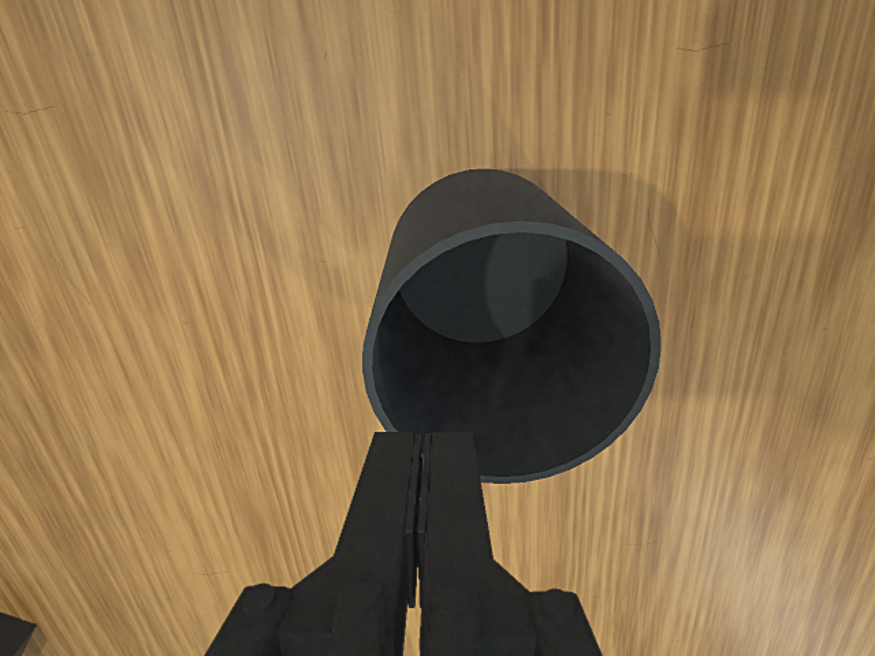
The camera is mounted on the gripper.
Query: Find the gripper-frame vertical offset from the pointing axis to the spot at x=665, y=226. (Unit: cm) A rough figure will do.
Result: 3 centimetres up.
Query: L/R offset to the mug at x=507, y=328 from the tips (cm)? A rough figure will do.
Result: 4 centimetres to the right.
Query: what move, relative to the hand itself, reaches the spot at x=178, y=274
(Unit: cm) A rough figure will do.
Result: 13 centimetres to the left, then 1 centimetre up, then 14 centimetres forward.
